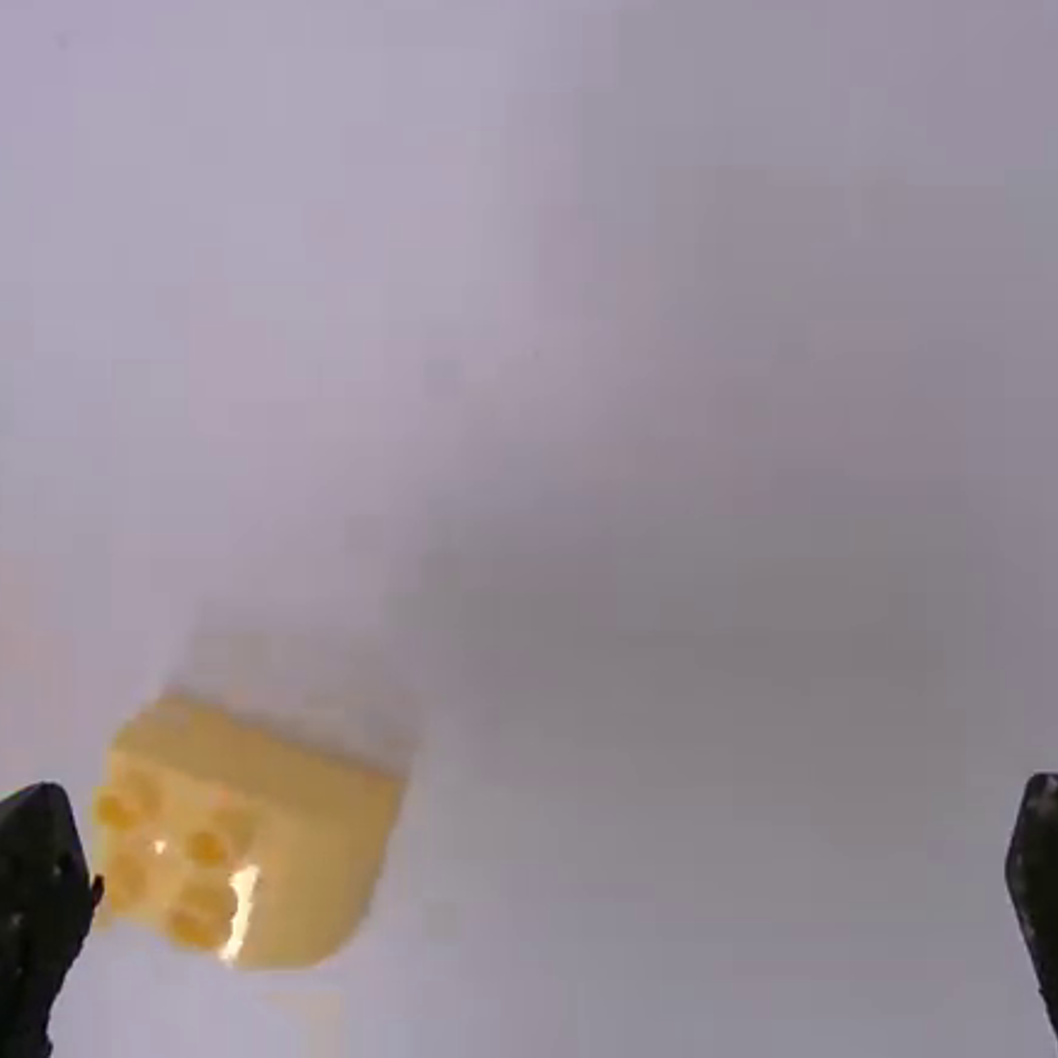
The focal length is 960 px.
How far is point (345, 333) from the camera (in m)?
0.15
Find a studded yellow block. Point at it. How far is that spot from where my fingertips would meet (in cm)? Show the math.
Where the fingertips would meet: at (548, 835), depth ~ 9.5 cm
Studded yellow block: at (239, 838), depth ~ 15.2 cm
Ahead = object depth - fingertip depth = 15.2 - 9.5 = 5.7 cm
Right of the fingertips ~ -4.9 cm
Down from the fingertips ~ 2.1 cm
Straight-line distance = sqrt(ahead**2 + right**2 + down**2) = sqrt(5.7**2 + (-4.9)**2 + 2.1**2) = 7.8 cm
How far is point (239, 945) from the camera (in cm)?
15.5
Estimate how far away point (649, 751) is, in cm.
16.1
